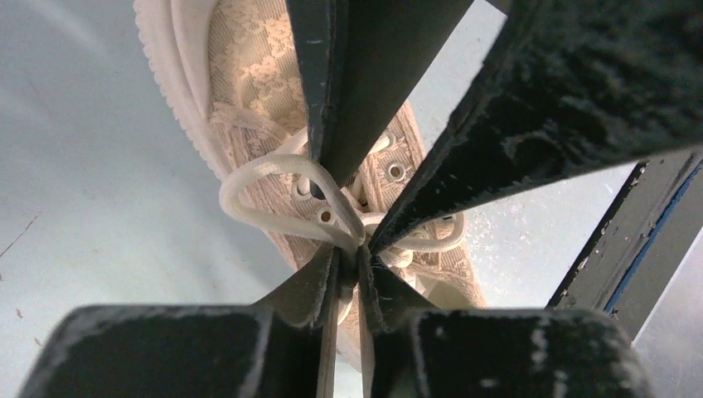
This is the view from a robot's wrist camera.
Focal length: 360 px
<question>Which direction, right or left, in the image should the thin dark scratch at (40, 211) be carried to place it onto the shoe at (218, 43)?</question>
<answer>right</answer>
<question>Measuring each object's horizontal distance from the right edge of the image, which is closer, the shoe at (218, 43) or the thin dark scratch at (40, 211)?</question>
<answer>the shoe</answer>
